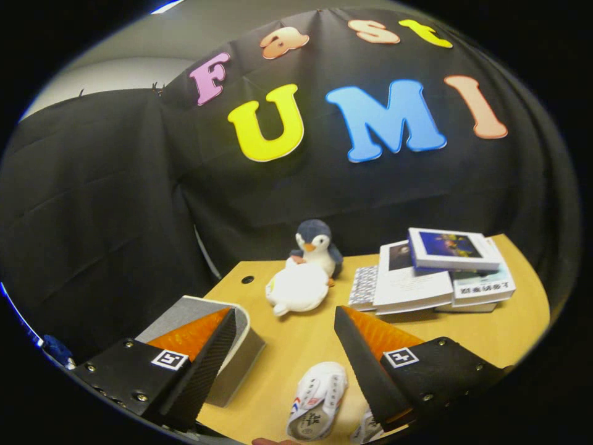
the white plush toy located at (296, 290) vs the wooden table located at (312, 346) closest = The wooden table.
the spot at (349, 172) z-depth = 0.639 m.
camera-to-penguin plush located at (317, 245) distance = 0.547 m.
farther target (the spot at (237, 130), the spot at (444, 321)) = The spot at (237, 130).
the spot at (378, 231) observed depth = 0.669 m.
